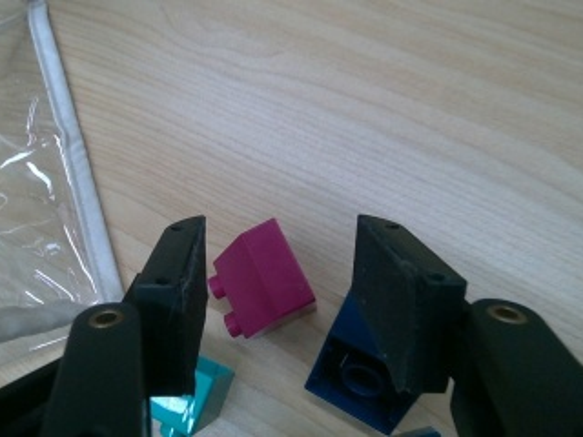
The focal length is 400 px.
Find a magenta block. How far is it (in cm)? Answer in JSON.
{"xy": [259, 279], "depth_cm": 13.1}
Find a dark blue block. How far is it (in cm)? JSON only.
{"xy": [348, 379], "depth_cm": 13.0}
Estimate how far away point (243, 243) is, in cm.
13.5
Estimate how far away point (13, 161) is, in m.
0.203
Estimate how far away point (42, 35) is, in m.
0.222
